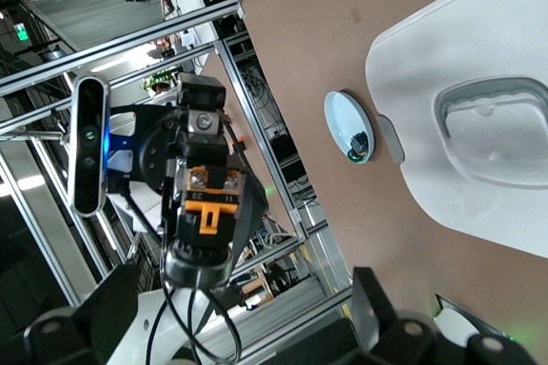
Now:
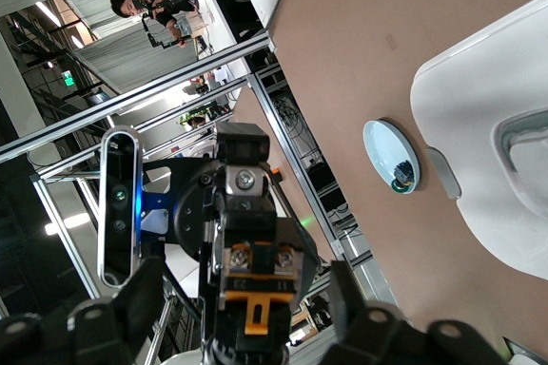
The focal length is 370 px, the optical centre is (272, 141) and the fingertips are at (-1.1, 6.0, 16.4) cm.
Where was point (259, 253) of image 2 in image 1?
[212, 174]
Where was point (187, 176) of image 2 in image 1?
[152, 121]
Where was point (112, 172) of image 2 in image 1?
[82, 114]
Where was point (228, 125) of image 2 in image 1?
[192, 77]
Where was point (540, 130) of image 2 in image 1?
[471, 100]
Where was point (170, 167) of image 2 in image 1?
[136, 113]
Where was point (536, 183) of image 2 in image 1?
[465, 148]
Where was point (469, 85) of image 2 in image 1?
[416, 56]
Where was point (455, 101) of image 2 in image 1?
[403, 70]
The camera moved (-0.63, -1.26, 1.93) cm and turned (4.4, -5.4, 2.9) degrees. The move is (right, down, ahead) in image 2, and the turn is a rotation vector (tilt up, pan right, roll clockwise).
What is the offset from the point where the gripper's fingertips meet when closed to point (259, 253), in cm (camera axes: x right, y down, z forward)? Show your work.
Match in image 1: (212, 174)
Lens distortion: small
Corrected for the turn = (212, 174) rotated by (-4.4, 5.4, -2.9) degrees = (249, 205)
Disparity in y = 205 - 253 = -48 px
Pixels from centre = 205 - 141 = 64 px
Depth = (focal length × move down - pixels from centre × move ahead) / disparity = (370 × (-1.26) - 64 × 1.93) / (-48) = (-466.2 - 123.52) / (-48) = -589.72 / (-48) = 12.3 cm
Right of the camera = (x - centre x) × depth / focal length = (259 - 272) × 12.3 / 370 = -0.4 cm
Down from the camera = (y - centre y) × depth / focal length = (253 - 141) × 12.3 / 370 = 3.7 cm
Offset = (right, down, depth) - fingertips = (-0.4, 3.7, 12.3) - (-1.1, 6.0, 16.4) = (0.7, -2.3, -4.1) cm
Between the fingers? no
